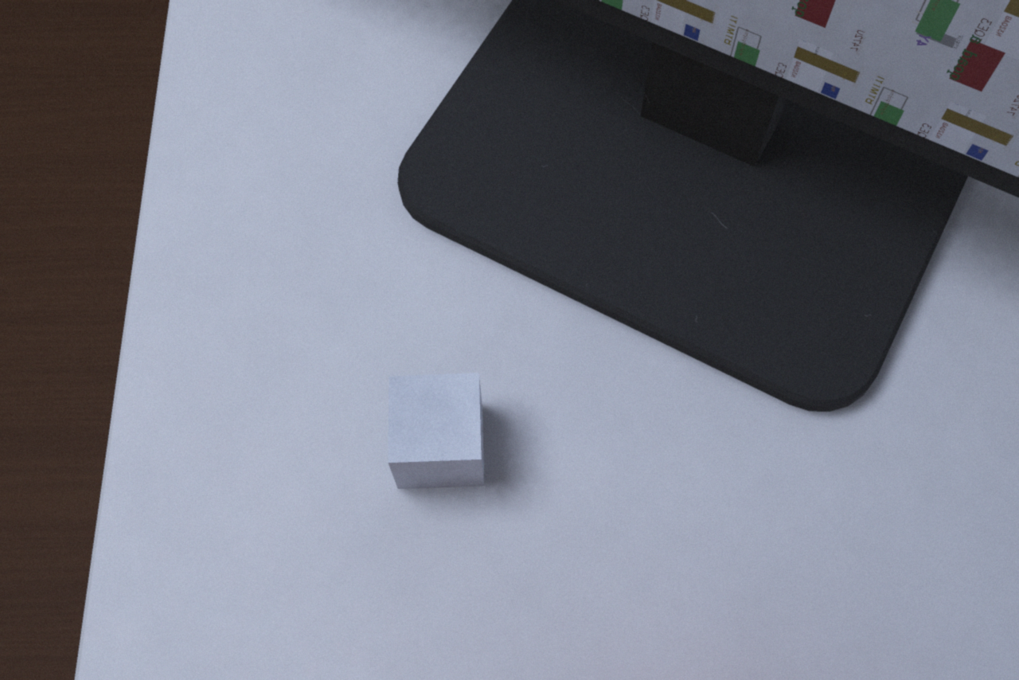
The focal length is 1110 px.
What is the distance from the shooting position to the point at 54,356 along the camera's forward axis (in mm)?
1405

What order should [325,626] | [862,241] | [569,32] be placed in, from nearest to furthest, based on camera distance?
[325,626], [862,241], [569,32]

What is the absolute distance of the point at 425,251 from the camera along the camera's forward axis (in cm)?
47.7

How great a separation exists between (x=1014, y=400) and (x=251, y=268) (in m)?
0.32

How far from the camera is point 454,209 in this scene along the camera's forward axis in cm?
47.3

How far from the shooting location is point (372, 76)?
1.688 ft

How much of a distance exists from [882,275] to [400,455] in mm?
213

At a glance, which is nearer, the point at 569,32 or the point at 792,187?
the point at 792,187

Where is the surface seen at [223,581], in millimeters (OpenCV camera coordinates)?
(-108, 92, 420)

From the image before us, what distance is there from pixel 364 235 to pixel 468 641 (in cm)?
17.8

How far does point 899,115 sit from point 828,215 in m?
0.08

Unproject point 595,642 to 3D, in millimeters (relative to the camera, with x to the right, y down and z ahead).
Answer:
(32, 112, 409)

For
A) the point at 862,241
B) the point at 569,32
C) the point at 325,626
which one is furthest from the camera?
the point at 569,32

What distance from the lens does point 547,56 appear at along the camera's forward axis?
1.658 ft

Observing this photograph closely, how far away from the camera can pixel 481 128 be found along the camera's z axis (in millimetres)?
490

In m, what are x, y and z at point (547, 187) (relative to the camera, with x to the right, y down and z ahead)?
(0.016, -0.066, 0.477)

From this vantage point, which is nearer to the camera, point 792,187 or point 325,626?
point 325,626

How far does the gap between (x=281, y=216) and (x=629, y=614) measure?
0.22 m

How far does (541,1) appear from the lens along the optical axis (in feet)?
1.70

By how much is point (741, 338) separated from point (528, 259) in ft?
0.30

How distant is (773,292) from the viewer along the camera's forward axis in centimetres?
45.5

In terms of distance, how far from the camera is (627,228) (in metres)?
0.47
